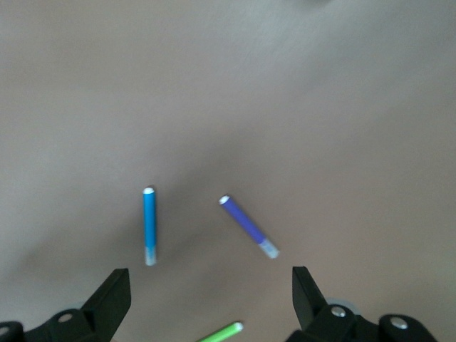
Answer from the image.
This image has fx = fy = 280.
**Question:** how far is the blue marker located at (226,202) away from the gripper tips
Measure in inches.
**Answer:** 10.0 inches

